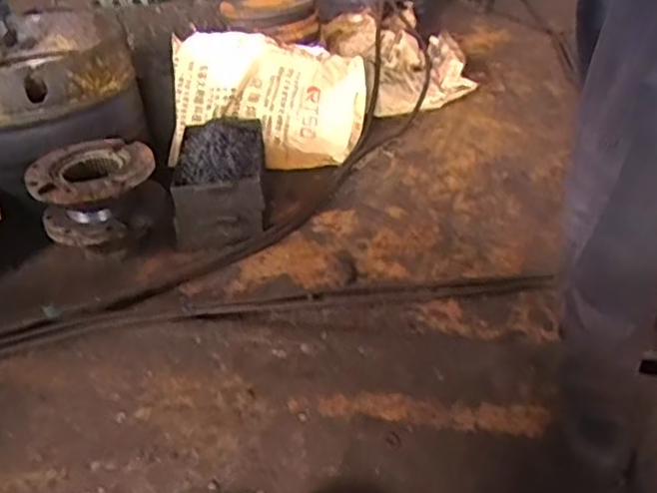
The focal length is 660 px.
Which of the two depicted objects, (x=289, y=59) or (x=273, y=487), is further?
(x=289, y=59)

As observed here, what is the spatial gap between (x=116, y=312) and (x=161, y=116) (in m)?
0.71

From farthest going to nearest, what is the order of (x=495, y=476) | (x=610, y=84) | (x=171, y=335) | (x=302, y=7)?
1. (x=302, y=7)
2. (x=171, y=335)
3. (x=495, y=476)
4. (x=610, y=84)

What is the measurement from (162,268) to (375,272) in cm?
48.9

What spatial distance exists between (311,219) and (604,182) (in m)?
1.00

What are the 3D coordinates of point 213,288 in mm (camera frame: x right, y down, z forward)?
(-252, 93, 1432)

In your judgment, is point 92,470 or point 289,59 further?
point 289,59

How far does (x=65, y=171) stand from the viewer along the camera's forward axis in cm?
150.3

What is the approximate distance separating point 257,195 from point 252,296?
0.27m

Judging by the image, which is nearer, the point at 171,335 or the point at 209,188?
the point at 171,335

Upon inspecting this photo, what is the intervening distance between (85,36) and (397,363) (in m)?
1.48

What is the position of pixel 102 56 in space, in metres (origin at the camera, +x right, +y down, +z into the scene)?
(-0.563, -0.474, 1.634)

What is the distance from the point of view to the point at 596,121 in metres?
0.71

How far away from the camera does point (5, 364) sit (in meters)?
1.24

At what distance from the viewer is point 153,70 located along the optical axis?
199.1 centimetres

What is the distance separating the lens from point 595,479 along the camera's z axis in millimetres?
934

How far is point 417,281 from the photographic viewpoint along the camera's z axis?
1392 mm

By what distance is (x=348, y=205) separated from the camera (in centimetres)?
175.3

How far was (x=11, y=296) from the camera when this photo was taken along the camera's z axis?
4.842 feet

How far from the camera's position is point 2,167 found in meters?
1.59

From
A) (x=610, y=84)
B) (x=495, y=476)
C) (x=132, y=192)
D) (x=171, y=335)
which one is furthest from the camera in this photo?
(x=132, y=192)

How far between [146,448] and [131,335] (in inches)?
11.76

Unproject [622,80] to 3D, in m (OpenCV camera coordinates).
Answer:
(0.315, -0.178, 0.703)
